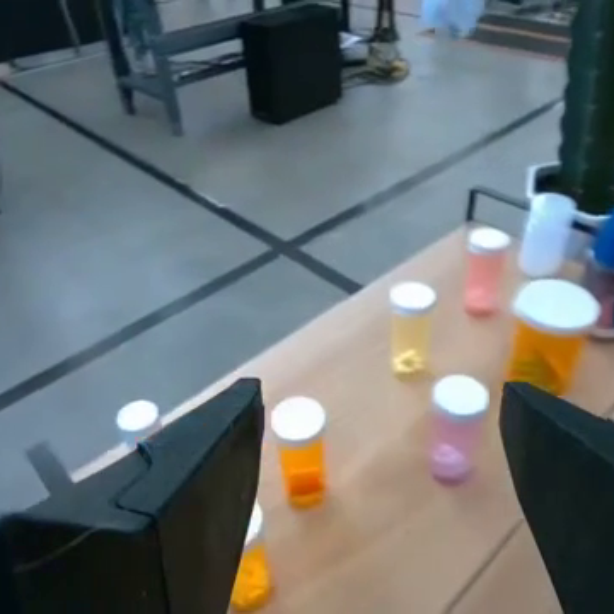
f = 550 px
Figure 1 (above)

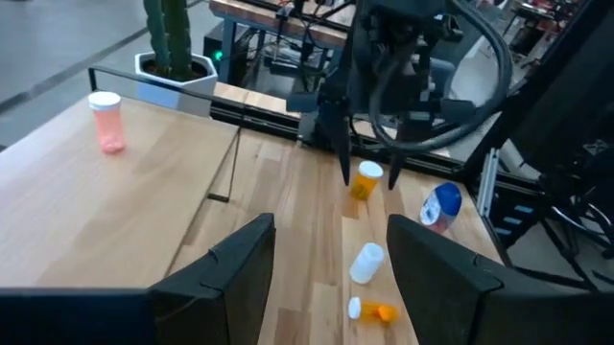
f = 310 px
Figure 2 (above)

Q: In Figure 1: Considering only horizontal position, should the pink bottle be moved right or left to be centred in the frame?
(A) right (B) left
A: (B)
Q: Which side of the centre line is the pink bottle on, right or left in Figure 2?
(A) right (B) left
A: (B)
